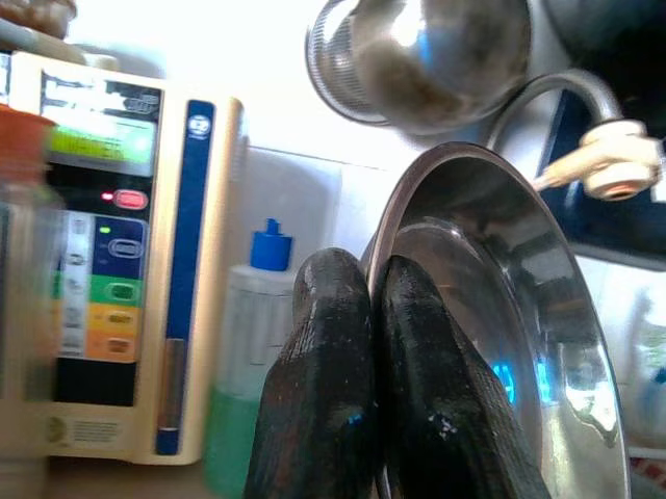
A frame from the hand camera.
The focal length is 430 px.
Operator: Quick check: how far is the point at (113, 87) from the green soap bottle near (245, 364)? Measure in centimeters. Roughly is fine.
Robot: ~20 centimeters
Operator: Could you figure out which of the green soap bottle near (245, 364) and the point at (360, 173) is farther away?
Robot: the point at (360, 173)
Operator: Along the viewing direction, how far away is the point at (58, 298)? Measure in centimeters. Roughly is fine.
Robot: ~27 centimeters
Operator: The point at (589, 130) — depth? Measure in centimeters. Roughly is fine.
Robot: ~34 centimeters
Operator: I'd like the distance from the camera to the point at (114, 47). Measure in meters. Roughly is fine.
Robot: ~0.43 meters
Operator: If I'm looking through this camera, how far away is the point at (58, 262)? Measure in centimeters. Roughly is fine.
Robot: ~27 centimeters
